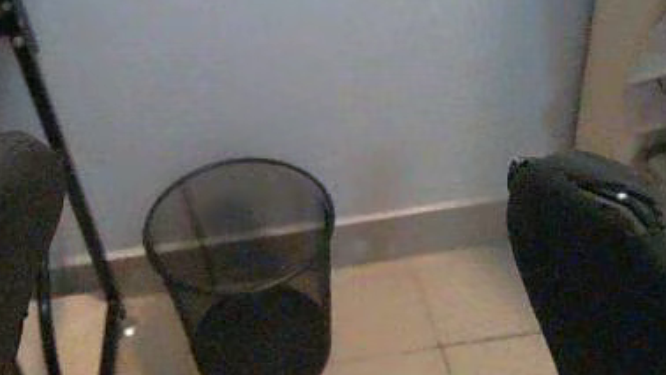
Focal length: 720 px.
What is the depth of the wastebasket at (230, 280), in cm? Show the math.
Physical size ~ 22.0 cm
Edges: (163, 278), (328, 283)
Size in the image = sqrt((328 - 163)**2 + (283 - 278)**2) = 165 px
Depth = focal length * physical size / size in the image = 720 * 22.0 / 165 = 96.0 cm
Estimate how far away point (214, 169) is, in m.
1.075
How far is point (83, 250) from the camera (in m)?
1.147
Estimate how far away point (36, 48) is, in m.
0.924
